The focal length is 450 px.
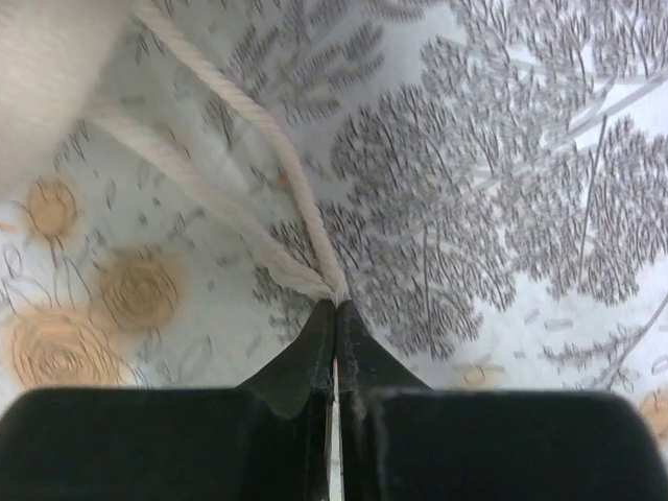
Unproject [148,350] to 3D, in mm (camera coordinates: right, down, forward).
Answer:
(-66, 36, 161)

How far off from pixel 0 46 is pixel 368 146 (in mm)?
115

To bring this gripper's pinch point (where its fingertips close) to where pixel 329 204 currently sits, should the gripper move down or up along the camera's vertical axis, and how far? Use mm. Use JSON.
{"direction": "up", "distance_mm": 35}

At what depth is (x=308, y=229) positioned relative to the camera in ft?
0.48

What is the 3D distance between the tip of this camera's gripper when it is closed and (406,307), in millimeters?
23

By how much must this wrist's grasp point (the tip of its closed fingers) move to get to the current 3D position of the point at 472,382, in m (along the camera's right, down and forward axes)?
(0.047, 0.026, 0.007)

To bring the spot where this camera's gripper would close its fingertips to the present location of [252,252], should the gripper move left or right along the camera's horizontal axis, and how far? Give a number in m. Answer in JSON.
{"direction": "left", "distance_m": 0.028}

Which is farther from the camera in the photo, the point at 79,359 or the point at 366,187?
the point at 79,359

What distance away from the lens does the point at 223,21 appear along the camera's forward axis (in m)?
0.13

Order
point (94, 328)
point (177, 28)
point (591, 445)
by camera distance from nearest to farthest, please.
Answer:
point (591, 445) → point (177, 28) → point (94, 328)

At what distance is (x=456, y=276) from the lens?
14.7 cm

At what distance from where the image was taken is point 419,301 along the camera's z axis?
15.0 cm

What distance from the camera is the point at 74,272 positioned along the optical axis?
155mm

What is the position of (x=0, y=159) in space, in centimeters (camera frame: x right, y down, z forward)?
(-10.7, -2.9, 14.5)

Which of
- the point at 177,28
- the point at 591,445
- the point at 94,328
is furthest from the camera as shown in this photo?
the point at 94,328

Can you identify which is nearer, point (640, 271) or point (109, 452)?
point (109, 452)

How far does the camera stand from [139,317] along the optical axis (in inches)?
6.20

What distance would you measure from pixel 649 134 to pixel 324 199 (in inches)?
3.93

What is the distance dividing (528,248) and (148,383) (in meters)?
0.14

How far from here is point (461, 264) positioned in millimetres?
146

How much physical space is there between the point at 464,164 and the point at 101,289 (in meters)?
0.13

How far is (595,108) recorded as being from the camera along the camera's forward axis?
0.433 ft

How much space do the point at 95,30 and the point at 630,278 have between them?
183 mm

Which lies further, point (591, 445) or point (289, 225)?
point (289, 225)

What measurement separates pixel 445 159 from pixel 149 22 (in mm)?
97

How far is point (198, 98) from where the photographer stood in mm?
138

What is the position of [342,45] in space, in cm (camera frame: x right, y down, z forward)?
(0.3, -6.0, 13.2)
